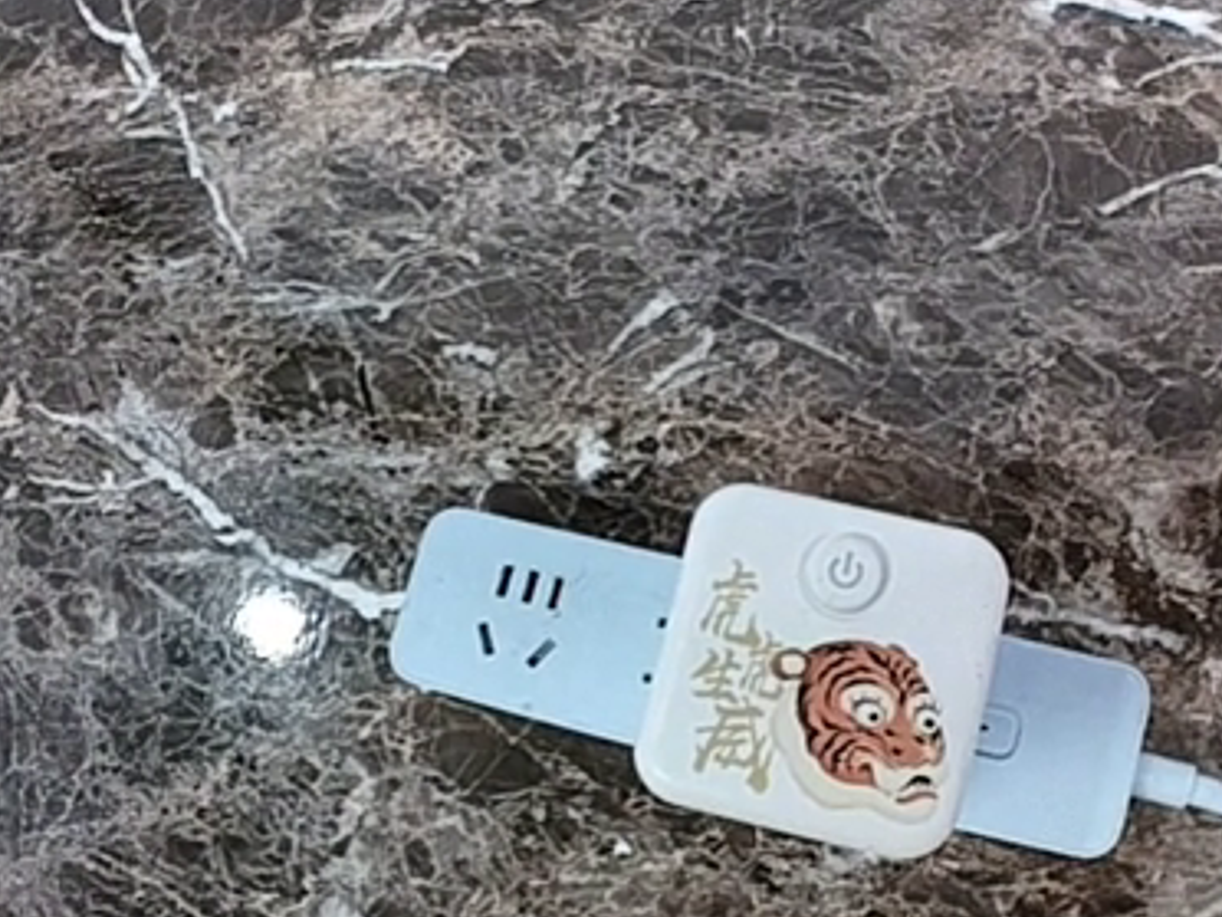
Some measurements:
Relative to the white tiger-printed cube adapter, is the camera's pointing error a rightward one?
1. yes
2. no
2. no
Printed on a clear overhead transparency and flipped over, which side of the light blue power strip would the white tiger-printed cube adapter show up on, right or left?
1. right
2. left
2. left
